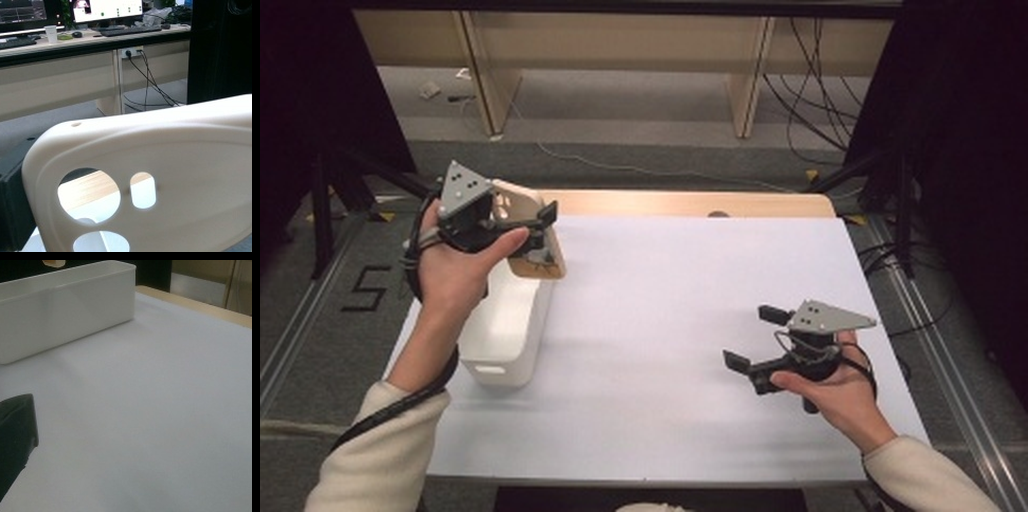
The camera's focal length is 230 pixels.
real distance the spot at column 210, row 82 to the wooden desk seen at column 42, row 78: 1.07m
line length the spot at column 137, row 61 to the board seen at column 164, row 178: 1.69m
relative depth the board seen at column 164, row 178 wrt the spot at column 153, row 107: -2.13m
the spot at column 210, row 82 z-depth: 1.44m
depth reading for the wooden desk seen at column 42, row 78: 1.50m
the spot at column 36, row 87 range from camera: 1.51m
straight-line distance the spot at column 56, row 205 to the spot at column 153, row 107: 2.16m
